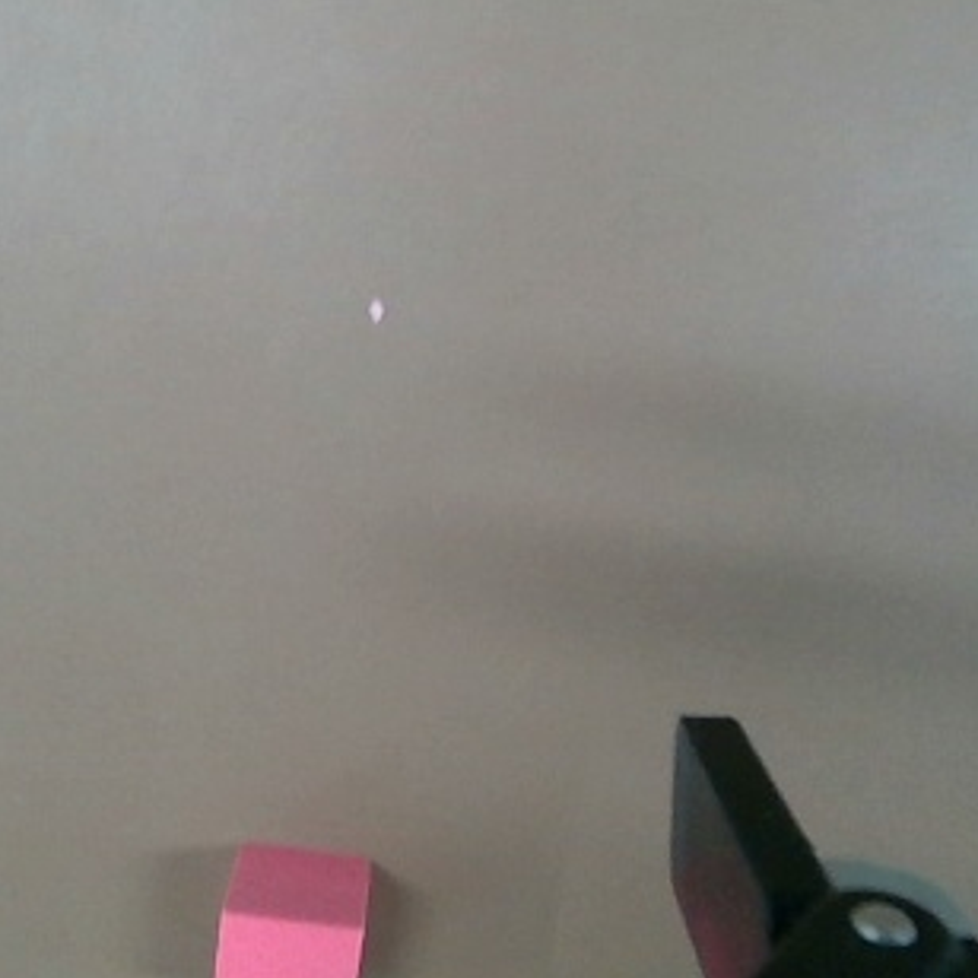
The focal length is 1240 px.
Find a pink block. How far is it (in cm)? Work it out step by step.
Location: (293, 925)
Edges: (221, 943), (359, 960)
Size in pixels = √((359 - 221)² + (960 - 943)²) = 139 px
Physical size ≈ 5.8 cm
Depth = focal length × physical size / size in pixels = 1240 × 5.8 / 139 = 51.7 cm
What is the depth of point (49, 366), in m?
0.548
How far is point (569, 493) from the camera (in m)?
0.551
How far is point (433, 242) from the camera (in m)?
0.543
